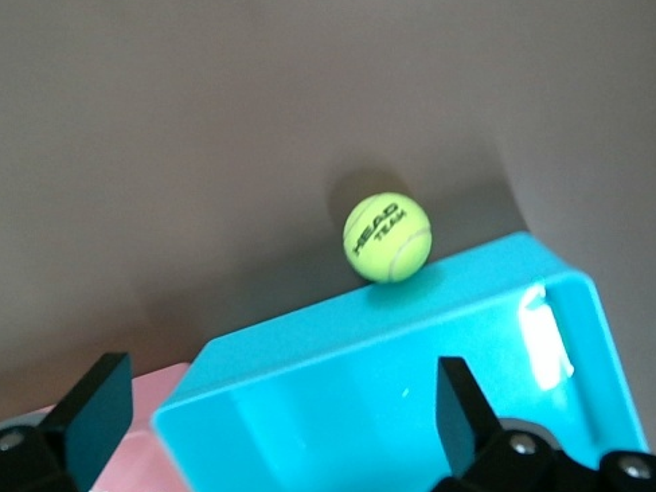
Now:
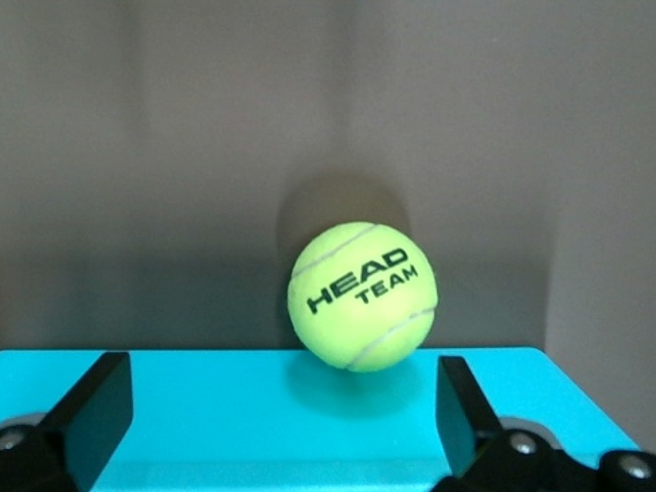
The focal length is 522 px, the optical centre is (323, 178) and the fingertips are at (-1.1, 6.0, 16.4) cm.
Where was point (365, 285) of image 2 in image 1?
[377, 230]
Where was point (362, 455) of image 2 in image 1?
[415, 314]
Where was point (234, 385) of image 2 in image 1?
[337, 313]
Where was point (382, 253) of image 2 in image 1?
[383, 209]
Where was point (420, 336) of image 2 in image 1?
[424, 248]
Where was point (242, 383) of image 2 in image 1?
[342, 311]
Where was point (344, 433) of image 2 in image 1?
[404, 310]
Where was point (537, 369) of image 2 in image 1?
[518, 242]
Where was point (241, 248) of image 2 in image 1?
[313, 236]
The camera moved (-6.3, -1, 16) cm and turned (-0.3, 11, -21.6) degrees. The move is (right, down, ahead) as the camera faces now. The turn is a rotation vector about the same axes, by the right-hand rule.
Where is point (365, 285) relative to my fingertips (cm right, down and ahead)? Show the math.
In image 1: (377, 230)
Lens distortion: small
Corrected for the turn = (377, 230) rotated by (0.3, -11, 21.6) degrees = (256, 225)
Parallax in x = 256 − 365 = -109 px
Pixels from centre = 256 − 323 = -67 px
Depth = (focal length × move right − pixels from centre × move ahead) / parallax = (522 × (-6.3) − (-67) × 16) / (-109) = (-3288.6 − (-1072)) / (-109) = -2216.6 / (-109) = 20.3 cm
Right of the camera = (x − centre x) × depth / focal length = (365 − 323) × 20.3 / 522 = 1.6 cm
Down from the camera = (y − centre y) × depth / focal length = (285 − 178) × 20.3 / 522 = 4.2 cm
From the fingertips = (right, down, depth) − fingertips = (1.6, 4.2, 20.3) − (-1.1, 6.0, 16.4) = (2.7, -1.8, 3.9) cm
Between the fingers? no
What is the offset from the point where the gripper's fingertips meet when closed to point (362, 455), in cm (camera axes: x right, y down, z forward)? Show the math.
In image 1: (415, 314)
Lens distortion: small
Corrected for the turn = (415, 314) rotated by (0.3, -11, 21.6) degrees = (261, 316)
Parallax in y = 316 − 455 = -139 px
Pixels from centre = 316 − 178 = 138 px
Depth = (focal length × move down − pixels from centre × move ahead) / parallax = (522 × (-1) − 138 × 16) / (-139) = (-522 − 2208) / (-139) = -2730 / (-139) = 19.6 cm
Right of the camera = (x − centre x) × depth / focal length = (362 − 323) × 19.6 / 522 = 1.5 cm
Down from the camera = (y − centre y) × depth / focal length = (455 − 178) × 19.6 / 522 = 10.4 cm
From the fingertips = (right, down, depth) − fingertips = (1.5, 10.4, 19.6) − (-1.1, 6.0, 16.4) = (2.6, 4.4, 3.2) cm
Between the fingers? no
